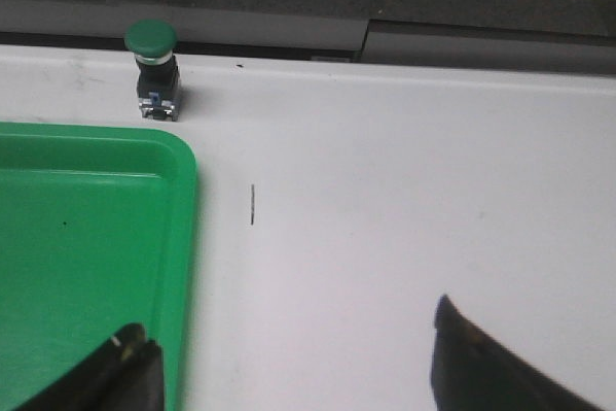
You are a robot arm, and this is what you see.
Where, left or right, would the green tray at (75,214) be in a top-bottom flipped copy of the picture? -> Left
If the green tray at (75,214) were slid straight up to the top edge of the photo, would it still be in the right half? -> No
